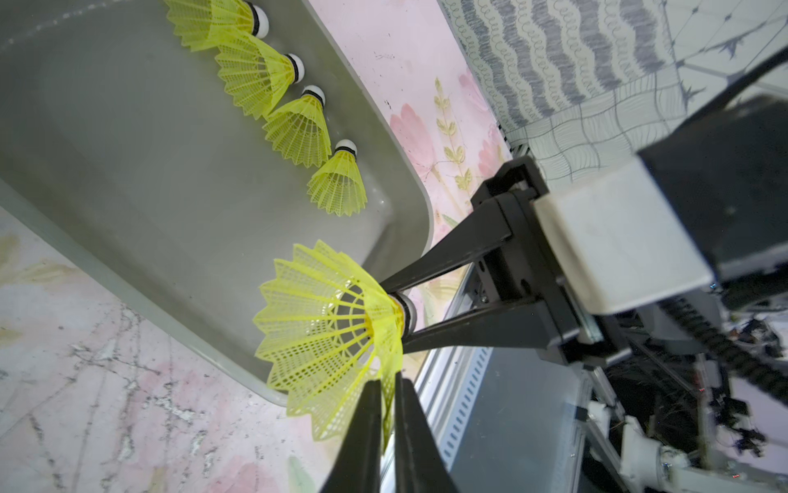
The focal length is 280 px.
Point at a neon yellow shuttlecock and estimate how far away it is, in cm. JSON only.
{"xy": [296, 130], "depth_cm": 29.9}
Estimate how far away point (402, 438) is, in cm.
7.1
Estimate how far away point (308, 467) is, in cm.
28.0
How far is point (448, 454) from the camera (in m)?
0.402
